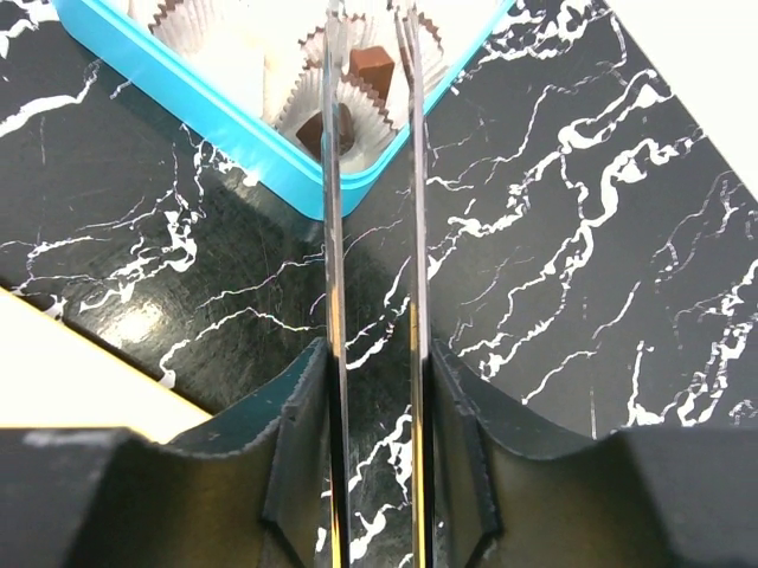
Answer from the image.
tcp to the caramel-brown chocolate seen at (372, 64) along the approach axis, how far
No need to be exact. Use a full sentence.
The gripper's remaining advance to be level with the caramel-brown chocolate seen at (372, 64) is 0.15 m.
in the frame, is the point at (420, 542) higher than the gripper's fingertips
No.
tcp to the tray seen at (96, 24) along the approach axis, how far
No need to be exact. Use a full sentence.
The gripper's remaining advance to be level with the tray seen at (96, 24) is 0.13 m.
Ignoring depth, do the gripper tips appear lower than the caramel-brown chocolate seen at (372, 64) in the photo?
Yes.
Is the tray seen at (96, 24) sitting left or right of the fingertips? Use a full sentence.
To line up with the tray seen at (96, 24), the gripper must shift left.
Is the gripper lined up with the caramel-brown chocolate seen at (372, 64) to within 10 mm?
No.
